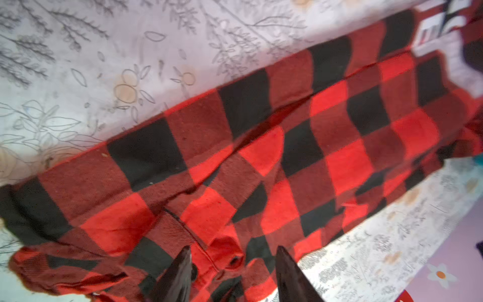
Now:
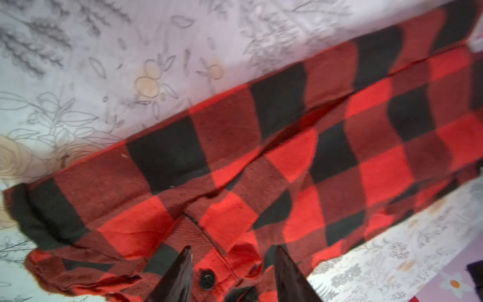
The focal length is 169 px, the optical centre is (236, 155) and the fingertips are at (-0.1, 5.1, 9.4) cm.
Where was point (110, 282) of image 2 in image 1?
[95, 281]
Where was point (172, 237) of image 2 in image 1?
[154, 232]
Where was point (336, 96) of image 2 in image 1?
[298, 97]
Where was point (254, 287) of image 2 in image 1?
[239, 282]
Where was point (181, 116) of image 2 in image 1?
[157, 118]
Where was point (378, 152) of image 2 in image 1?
[341, 145]
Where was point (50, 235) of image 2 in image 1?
[34, 231]
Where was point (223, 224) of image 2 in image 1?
[203, 218]
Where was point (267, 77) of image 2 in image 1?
[235, 82]
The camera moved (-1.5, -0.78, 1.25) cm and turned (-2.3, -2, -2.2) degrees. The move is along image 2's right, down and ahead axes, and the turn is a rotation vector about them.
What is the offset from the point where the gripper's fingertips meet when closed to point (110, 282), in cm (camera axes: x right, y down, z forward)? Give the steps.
Match in image 1: (95, 281)
Lens distortion: small
With the camera's turn undone = (95, 281) rotated by (2.3, 2, 2.2) degrees = (104, 262)
Parallax in y = 262 - 282 = -20 px
Pixels from centre = 262 - 155 = 107 px
Depth = (focal length * move down - pixels from centre * move ahead) / parallax = (169 * (-0.78) - 107 * 1.25) / (-20) = (-131.82 - 133.75) / (-20) = -265.57 / (-20) = 13.3 cm
Right of the camera ≈ -9.9 cm
Down from the camera ≈ 9.4 cm
From the fingertips = (right, down, depth) - fingertips = (-9.9, 9.4, 13.3) - (-0.1, 5.1, 9.4) = (-9.8, 4.3, 3.9) cm
Is that point where the fingertips would close? no
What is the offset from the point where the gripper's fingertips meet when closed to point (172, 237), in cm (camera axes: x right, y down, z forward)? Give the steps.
Match in image 1: (154, 232)
Lens distortion: small
With the camera's turn undone = (154, 232) rotated by (2.3, 2, 2.2) degrees = (160, 220)
Parallax in y = 220 - 237 = -17 px
Pixels from centre = 220 - 155 = 65 px
Depth = (focal length * move down - pixels from centre * move ahead) / parallax = (169 * (-0.78) - 65 * 1.25) / (-17) = (-131.82 - 81.25) / (-17) = -213.07 / (-17) = 12.5 cm
Right of the camera ≈ -4.7 cm
Down from the camera ≈ 5.7 cm
From the fingertips = (right, down, depth) - fingertips = (-4.7, 5.7, 12.5) - (-0.1, 5.1, 9.4) = (-4.6, 0.6, 3.1) cm
Is that point where the fingertips would close? no
